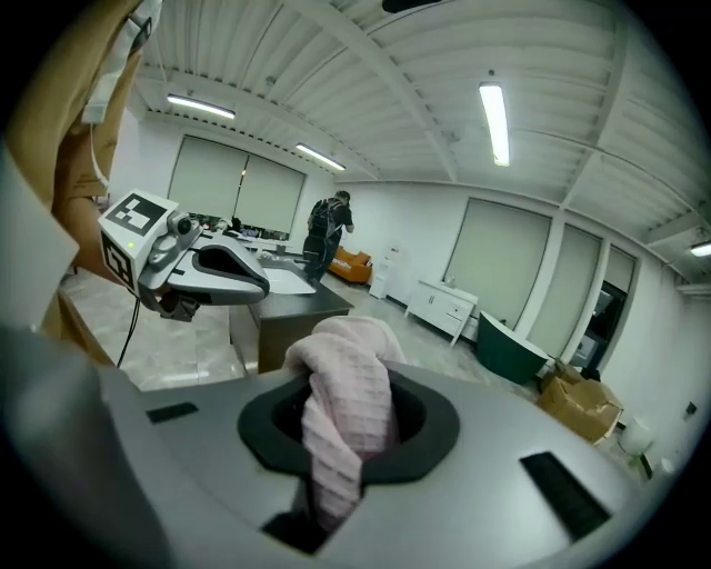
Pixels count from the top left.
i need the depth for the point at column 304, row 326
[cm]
72cm.

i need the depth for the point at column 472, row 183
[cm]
239cm.

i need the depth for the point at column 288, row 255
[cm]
508cm.

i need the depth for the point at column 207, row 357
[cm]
97cm.

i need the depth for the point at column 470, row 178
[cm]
240cm.

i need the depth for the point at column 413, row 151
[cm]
246cm.

